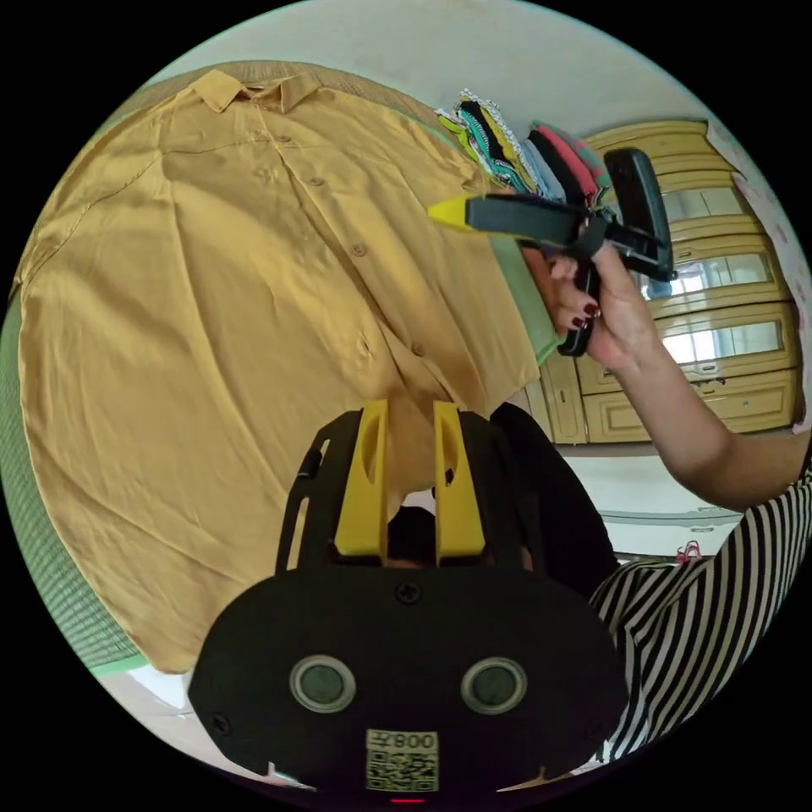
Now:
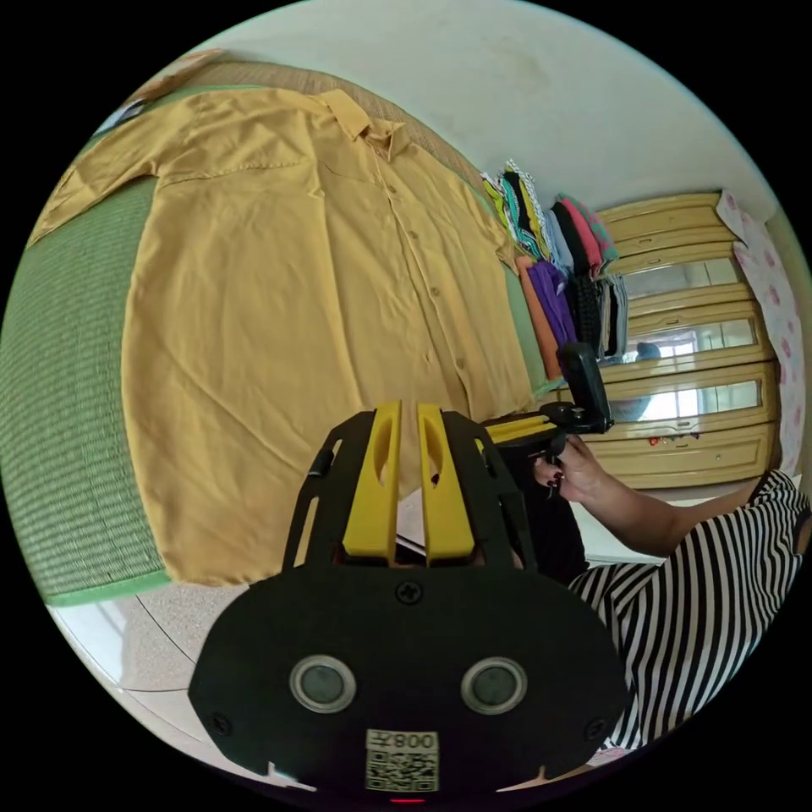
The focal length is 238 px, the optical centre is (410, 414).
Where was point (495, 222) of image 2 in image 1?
[459, 155]
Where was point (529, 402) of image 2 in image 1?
[533, 375]
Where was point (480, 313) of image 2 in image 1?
[447, 268]
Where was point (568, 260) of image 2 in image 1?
[559, 192]
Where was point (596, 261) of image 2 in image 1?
[591, 190]
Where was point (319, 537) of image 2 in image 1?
on the gripper
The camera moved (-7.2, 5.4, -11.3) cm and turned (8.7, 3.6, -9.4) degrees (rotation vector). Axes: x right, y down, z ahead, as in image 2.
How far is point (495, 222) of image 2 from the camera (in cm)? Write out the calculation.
Same point in image 1: (459, 155)
Lens distortion: too large to triangulate
Depth ≈ 55.5 cm
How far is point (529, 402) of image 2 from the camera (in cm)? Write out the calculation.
Same point in image 1: (533, 375)
Lens distortion: too large to triangulate
Depth ≈ 47.4 cm
